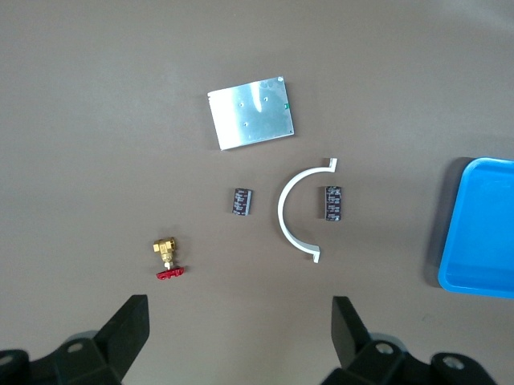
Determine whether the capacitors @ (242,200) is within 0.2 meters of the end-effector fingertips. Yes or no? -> no
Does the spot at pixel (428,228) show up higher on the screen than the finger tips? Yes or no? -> yes
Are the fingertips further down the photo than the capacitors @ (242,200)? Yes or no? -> yes
